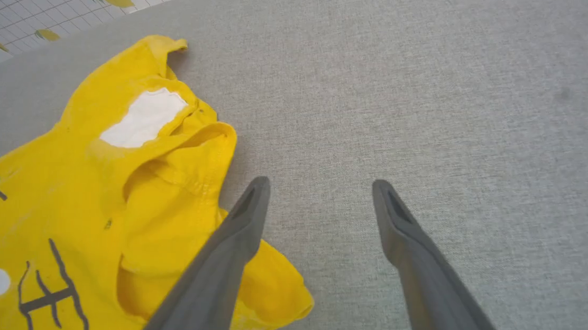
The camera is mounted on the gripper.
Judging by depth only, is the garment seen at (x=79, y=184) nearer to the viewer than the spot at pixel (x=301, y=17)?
yes
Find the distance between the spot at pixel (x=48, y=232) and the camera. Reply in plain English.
The spot at pixel (x=48, y=232) lies at roughly 166 millimetres from the camera.
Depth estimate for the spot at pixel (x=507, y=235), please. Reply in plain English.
The image puts the spot at pixel (x=507, y=235) at a depth of 129 millimetres.
